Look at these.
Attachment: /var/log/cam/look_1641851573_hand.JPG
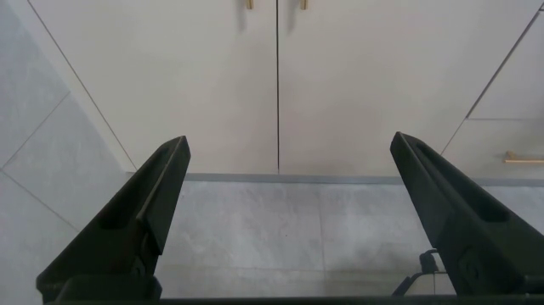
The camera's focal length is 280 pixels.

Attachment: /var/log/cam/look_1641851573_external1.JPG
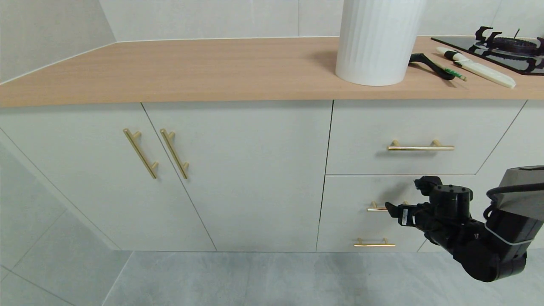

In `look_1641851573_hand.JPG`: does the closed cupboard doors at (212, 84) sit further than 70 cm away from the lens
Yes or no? no
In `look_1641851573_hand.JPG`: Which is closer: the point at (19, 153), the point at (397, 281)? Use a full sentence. Comparing the point at (19, 153) and the point at (397, 281), the smaller distance from the camera belongs to the point at (19, 153).
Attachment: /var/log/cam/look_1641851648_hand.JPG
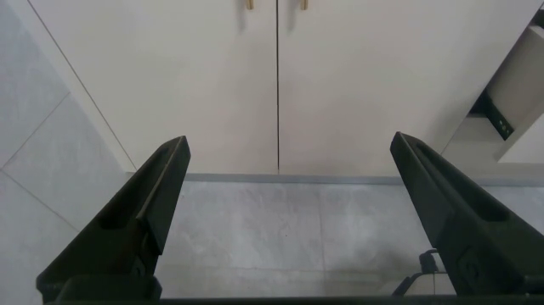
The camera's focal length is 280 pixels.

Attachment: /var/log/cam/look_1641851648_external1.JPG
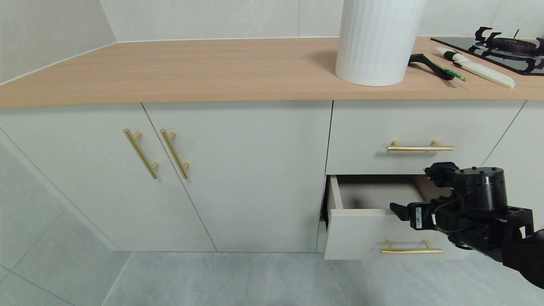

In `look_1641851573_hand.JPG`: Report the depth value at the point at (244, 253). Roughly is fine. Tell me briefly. The depth of the point at (244, 253) is 71 cm.
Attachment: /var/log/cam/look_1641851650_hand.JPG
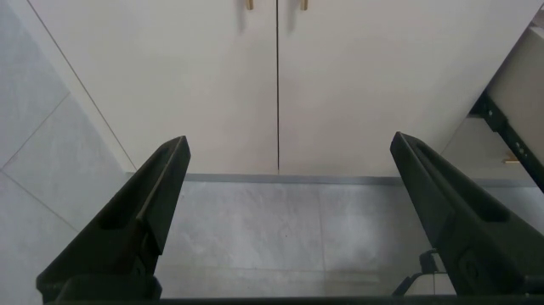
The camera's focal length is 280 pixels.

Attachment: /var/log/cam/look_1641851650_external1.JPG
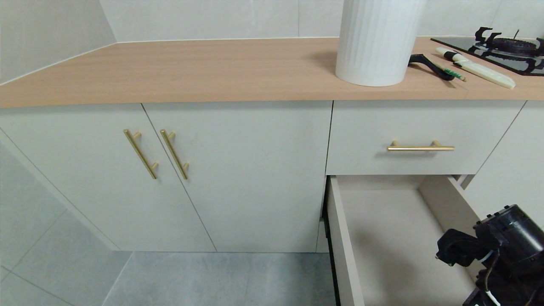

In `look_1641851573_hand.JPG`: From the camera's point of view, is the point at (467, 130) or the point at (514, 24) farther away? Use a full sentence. Of the pair the point at (514, 24) and the point at (467, 130), the one farther out is the point at (467, 130).
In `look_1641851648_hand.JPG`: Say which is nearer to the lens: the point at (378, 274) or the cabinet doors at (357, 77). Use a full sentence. Of the two, the point at (378, 274) and the cabinet doors at (357, 77), the one nearest the camera is the cabinet doors at (357, 77).
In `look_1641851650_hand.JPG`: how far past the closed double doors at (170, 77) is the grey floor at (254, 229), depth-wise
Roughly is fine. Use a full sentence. Relative to the camera, the grey floor at (254, 229) is deeper than the closed double doors at (170, 77) by 22 cm.
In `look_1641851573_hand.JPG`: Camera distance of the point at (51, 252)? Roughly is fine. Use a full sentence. From the lens, the point at (51, 252) is about 53 cm away.
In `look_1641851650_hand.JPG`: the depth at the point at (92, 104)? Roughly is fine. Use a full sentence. The camera is separated from the point at (92, 104) by 58 cm.
